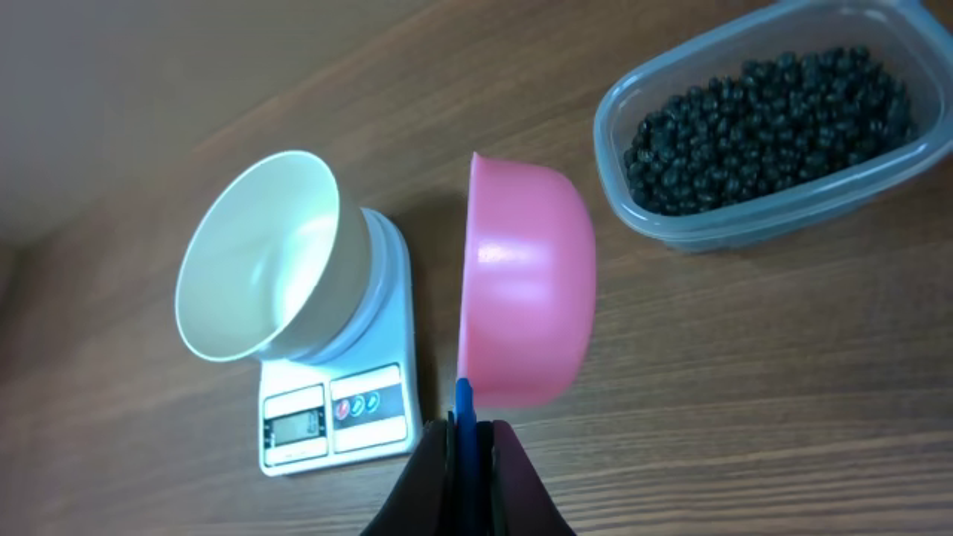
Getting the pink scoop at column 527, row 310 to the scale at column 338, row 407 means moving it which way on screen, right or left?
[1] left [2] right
[1] left
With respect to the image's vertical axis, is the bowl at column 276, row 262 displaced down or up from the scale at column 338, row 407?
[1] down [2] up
[2] up
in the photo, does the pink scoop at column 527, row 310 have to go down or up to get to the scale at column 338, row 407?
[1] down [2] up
[1] down
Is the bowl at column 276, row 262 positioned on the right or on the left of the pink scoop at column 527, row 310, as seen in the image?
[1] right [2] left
[2] left
